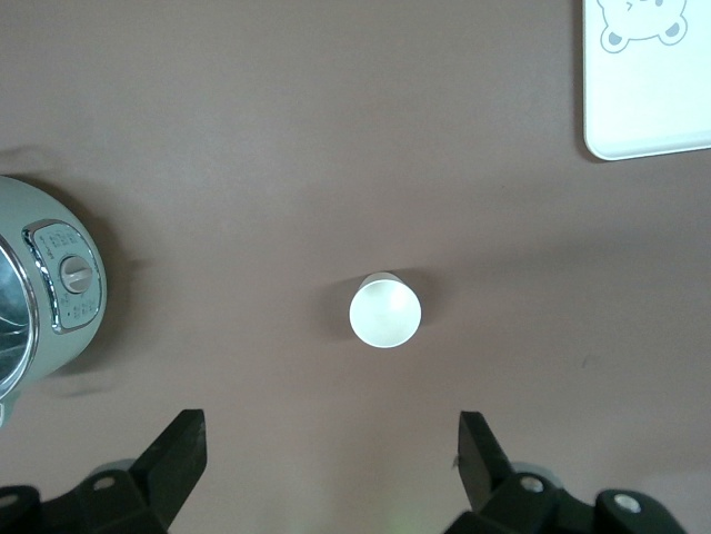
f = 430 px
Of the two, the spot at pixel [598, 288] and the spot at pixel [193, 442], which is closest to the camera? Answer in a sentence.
From the camera's viewpoint, the closer of the spot at pixel [598, 288] and the spot at pixel [193, 442] is the spot at pixel [193, 442].
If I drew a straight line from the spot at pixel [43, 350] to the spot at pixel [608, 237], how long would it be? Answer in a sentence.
The 3D distance between the spot at pixel [43, 350] and the spot at pixel [608, 237] comes to 649 mm.
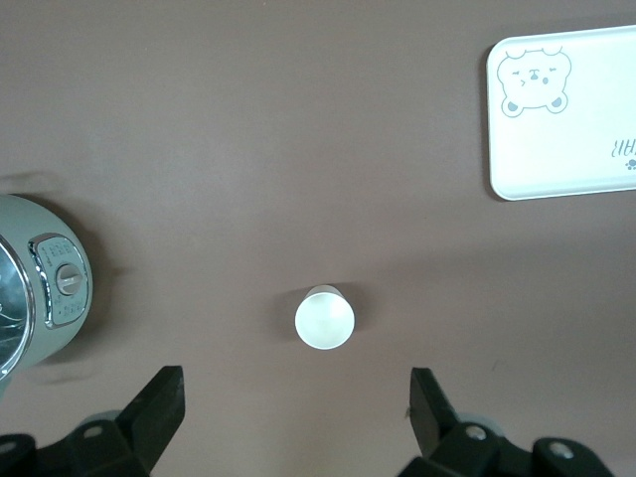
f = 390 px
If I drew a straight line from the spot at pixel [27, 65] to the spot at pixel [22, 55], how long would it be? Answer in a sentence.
The 3D distance between the spot at pixel [27, 65] and the spot at pixel [22, 55] comes to 14 mm.
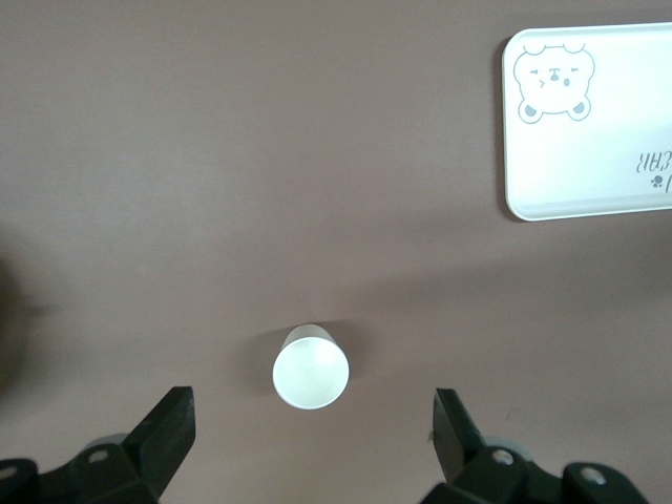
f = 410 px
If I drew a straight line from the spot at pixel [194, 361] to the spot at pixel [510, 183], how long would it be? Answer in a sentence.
The 3D distance between the spot at pixel [194, 361] and the spot at pixel [510, 183] comes to 437 mm.
